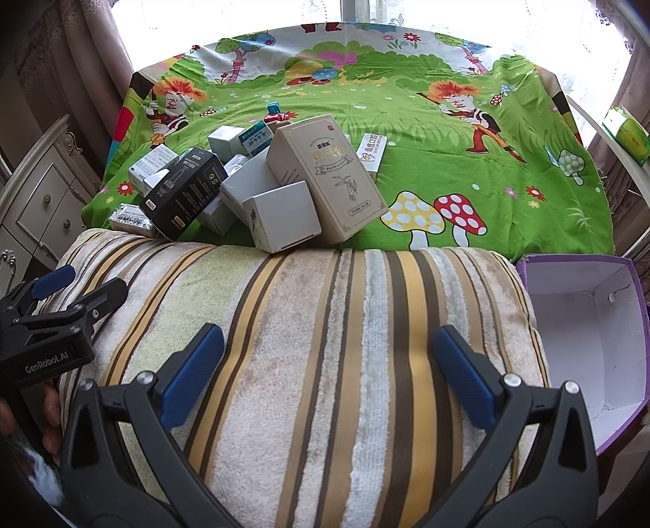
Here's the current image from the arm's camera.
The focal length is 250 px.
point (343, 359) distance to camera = 90 mm
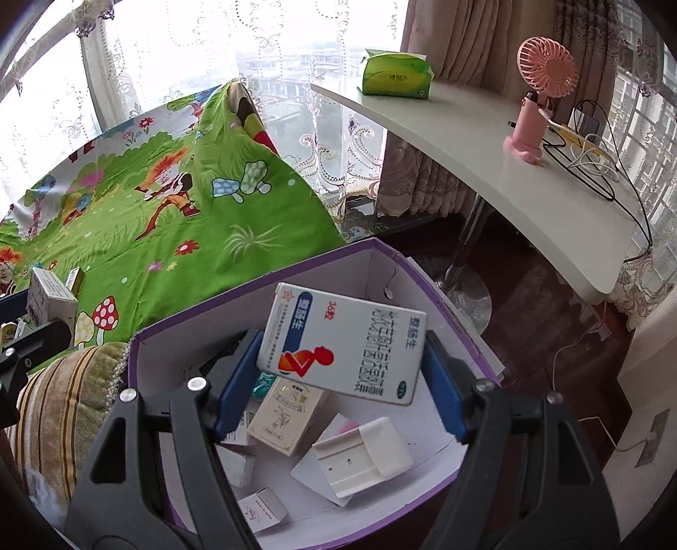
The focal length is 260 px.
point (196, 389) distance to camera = 68 mm
